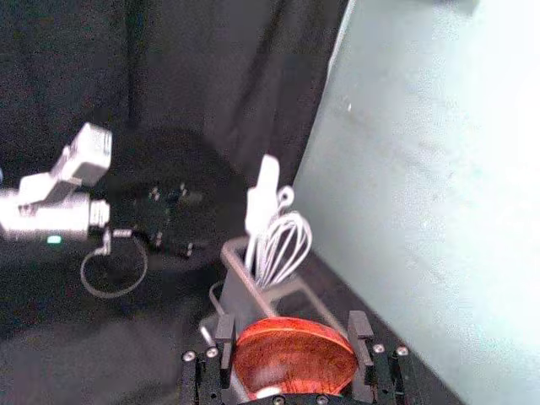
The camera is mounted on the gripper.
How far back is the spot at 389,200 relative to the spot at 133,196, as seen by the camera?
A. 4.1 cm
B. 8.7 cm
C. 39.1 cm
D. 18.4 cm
D
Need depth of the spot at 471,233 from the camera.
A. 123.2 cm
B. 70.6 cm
B
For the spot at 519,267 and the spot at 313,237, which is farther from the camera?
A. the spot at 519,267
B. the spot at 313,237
B
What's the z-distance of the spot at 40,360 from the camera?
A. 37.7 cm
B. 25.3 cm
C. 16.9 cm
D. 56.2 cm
A
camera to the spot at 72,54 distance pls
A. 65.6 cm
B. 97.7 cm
A
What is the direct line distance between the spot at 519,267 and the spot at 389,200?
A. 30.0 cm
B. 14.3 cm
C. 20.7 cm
A
